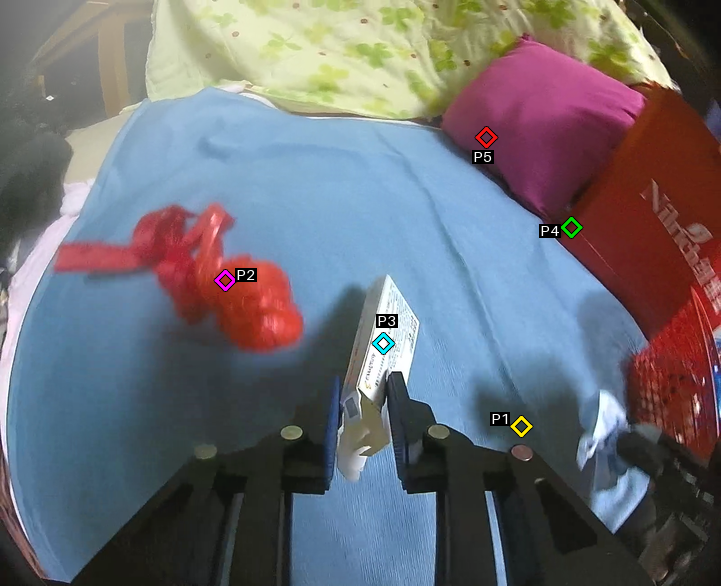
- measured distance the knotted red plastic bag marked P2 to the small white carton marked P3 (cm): 11.3
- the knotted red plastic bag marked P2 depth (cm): 17.0
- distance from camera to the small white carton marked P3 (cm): 14.1
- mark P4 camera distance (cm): 30.6
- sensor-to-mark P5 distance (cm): 38.2
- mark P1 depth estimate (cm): 17.1
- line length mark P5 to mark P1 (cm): 45.7
